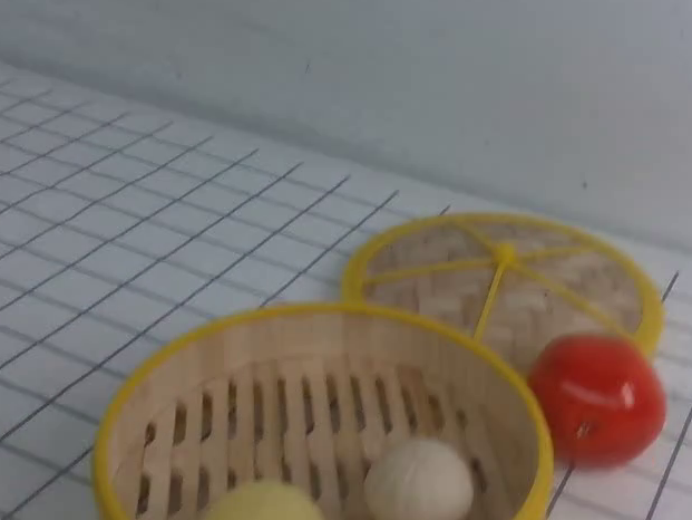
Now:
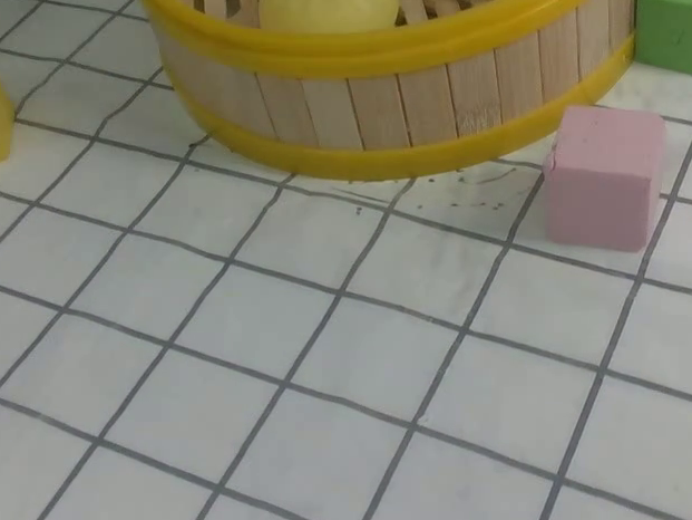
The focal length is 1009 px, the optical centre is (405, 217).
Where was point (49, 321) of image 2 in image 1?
out of view
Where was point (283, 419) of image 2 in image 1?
out of view
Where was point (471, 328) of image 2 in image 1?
out of view
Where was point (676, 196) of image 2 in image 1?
out of view
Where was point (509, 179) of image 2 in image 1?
out of view
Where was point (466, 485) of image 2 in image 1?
out of view
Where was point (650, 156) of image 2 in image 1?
out of view
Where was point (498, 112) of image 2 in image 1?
out of view
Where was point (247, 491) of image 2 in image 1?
out of view
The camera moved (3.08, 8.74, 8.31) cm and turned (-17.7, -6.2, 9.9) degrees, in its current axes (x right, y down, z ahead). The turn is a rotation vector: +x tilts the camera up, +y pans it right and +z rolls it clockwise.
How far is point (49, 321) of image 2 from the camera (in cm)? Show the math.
Match in image 1: out of view, so can't triangulate
Estimated depth: about 37.0 cm
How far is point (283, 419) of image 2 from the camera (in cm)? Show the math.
Match in image 1: out of view, so can't triangulate
Estimated depth: about 32.6 cm
